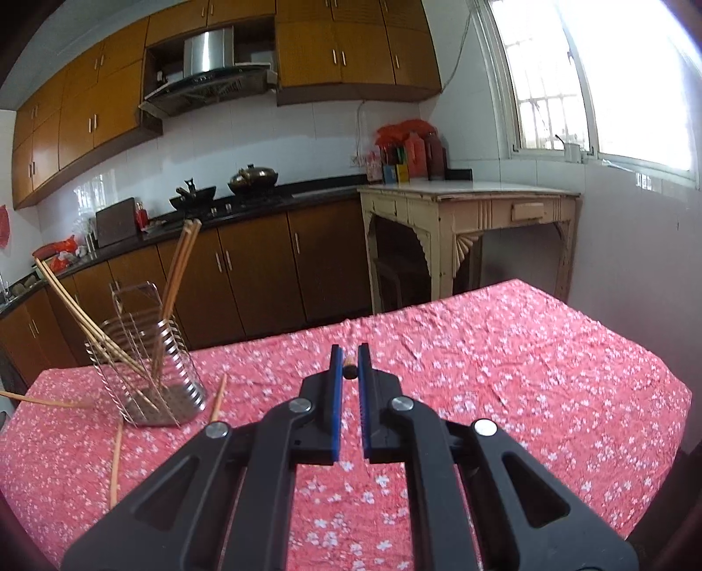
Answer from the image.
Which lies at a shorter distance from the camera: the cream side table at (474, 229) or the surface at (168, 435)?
the surface at (168, 435)
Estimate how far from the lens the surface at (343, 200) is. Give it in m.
1.350m
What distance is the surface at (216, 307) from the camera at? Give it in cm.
135.7cm
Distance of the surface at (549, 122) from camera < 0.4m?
no
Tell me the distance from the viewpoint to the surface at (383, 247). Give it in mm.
1424mm
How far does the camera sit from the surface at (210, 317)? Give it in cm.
136.5cm
